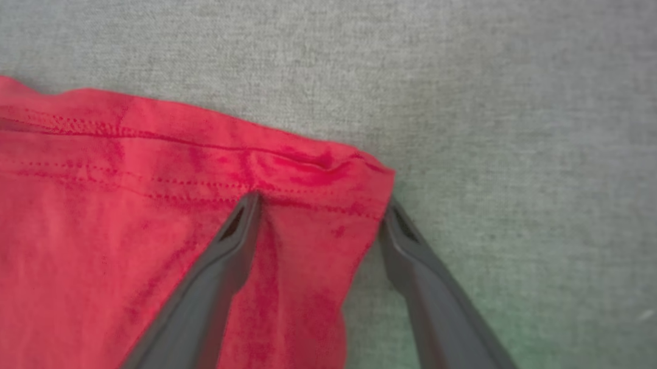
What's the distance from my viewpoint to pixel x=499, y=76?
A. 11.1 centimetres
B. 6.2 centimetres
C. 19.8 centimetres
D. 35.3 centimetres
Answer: A. 11.1 centimetres
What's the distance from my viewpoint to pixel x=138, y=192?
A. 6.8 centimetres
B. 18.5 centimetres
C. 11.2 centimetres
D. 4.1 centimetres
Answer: C. 11.2 centimetres
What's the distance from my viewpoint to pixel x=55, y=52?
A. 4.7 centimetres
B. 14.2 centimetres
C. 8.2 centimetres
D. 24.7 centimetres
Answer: B. 14.2 centimetres
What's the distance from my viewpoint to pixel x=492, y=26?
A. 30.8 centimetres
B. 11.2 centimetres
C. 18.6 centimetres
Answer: B. 11.2 centimetres
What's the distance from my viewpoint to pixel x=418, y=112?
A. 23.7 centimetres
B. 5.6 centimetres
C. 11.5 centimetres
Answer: C. 11.5 centimetres
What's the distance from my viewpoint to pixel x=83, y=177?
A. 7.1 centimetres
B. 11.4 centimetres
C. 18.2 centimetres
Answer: B. 11.4 centimetres
